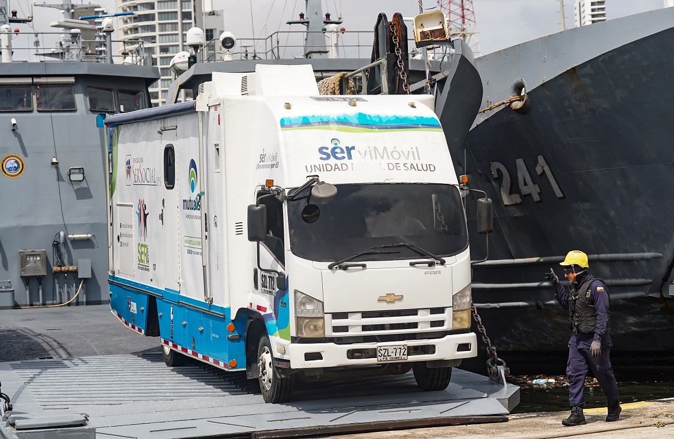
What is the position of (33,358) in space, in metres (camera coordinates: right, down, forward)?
(-4.10, 1.88, 12.05)

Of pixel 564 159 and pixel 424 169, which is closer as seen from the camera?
pixel 424 169

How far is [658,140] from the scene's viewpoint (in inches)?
474

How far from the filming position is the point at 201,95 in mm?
9719

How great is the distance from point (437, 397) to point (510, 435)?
4.35 ft

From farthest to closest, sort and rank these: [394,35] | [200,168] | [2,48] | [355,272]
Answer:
[2,48] > [394,35] > [200,168] > [355,272]

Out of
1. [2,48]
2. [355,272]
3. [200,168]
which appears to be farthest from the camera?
[2,48]

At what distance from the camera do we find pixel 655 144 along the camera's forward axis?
1209 centimetres

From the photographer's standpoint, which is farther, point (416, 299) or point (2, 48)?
point (2, 48)

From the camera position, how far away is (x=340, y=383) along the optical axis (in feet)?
32.9

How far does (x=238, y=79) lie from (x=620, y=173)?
5.87 m

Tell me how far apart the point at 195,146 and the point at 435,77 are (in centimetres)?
666

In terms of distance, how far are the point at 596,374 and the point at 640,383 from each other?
16.9 ft

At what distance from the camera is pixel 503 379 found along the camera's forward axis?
9.59 m

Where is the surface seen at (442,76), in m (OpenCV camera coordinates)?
(1.83, -2.47, 15.43)

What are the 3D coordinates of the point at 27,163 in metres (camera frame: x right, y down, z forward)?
(-6.75, -1.22, 19.45)

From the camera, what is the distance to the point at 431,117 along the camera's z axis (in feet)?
30.6

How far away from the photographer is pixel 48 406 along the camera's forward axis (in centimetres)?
889

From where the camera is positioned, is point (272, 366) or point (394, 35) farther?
point (394, 35)

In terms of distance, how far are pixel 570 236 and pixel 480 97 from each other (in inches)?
100

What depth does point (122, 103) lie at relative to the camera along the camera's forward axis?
818 inches

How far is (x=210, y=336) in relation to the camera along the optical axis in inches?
385

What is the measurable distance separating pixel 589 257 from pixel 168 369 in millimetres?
6441
